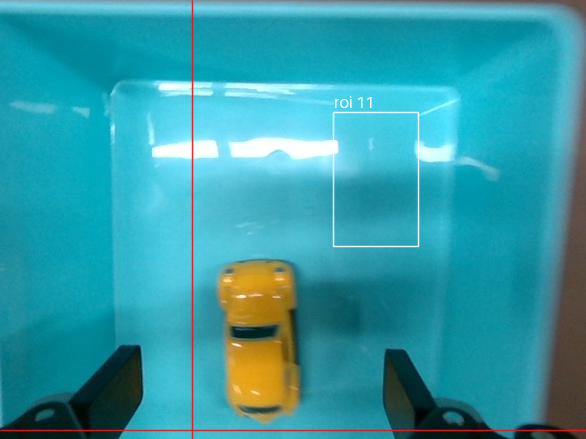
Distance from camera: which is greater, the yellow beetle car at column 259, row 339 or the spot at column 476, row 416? The yellow beetle car at column 259, row 339
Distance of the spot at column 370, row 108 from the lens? Roughly 10.2 inches
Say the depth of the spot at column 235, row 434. Roughly 11.5 inches
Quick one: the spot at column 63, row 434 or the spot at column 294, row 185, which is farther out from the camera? The spot at column 294, row 185
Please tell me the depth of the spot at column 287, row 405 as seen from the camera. Roughly 10.1 inches
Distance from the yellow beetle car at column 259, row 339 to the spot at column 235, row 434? Roughly 3.7 inches
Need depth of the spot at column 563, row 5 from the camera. Roughly 10.0 inches
